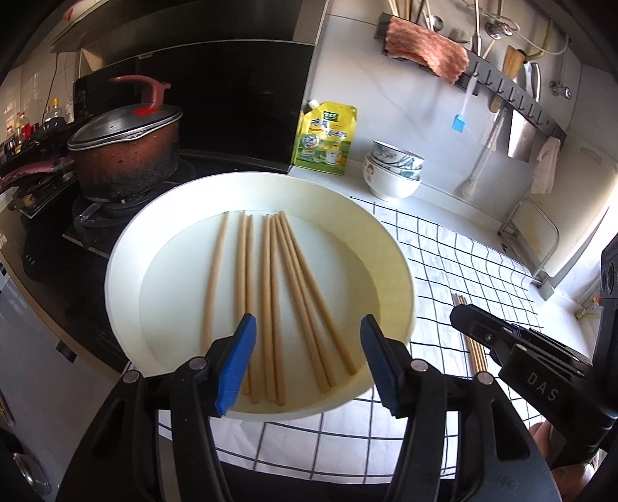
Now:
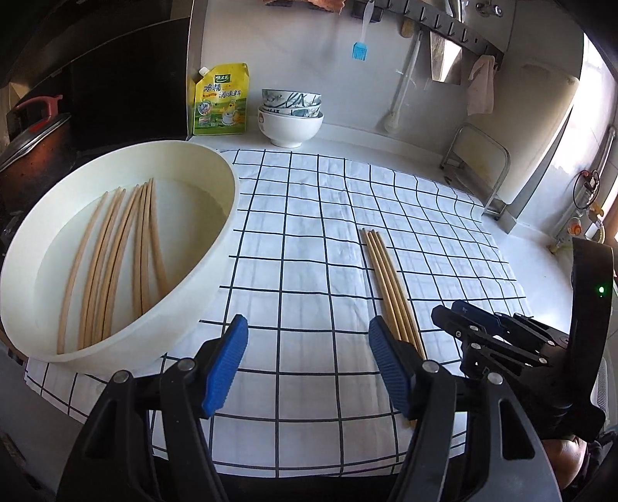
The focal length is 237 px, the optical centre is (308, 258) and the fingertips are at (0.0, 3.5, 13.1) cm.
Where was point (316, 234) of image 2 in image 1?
[426, 295]
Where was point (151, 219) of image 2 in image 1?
[299, 258]
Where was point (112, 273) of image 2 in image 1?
[271, 303]
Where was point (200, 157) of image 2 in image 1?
[346, 208]
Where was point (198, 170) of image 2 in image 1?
[340, 219]
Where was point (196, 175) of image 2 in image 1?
[335, 223]
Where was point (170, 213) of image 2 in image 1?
[317, 257]
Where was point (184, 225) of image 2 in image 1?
[335, 273]
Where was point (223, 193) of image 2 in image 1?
[367, 250]
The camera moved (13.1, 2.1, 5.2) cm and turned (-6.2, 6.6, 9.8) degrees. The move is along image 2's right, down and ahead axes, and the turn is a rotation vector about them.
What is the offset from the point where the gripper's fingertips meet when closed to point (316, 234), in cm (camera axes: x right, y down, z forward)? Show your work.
Match in image 1: (426, 295)
Lens distortion: too large to triangulate
Depth: about 28.1 cm
Right of the camera = (x - centre x) * depth / focal length = (316 - 308) * 28.1 / 237 = 0.9 cm
Down from the camera = (y - centre y) * depth / focal length = (234 - 258) * 28.1 / 237 = -2.8 cm
Offset = (right, down, depth) - fingertips = (0.9, -2.8, 28.1) - (0.0, 3.5, 13.1) = (0.9, -6.3, 15.0) cm
If I closed now, would that point be between the fingertips? no
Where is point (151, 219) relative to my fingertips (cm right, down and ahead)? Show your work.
Match in image 1: (299, 258)
Lens distortion: too large to triangulate
Depth: about 21.7 cm
Right of the camera: about -17.3 cm
Down from the camera: about -4.4 cm
Offset = (right, down, depth) - fingertips = (-17.3, -4.4, 21.7) - (0.0, 3.5, 13.1) = (-17.3, -7.9, 8.6) cm
If I closed now, would that point be between the fingertips? no
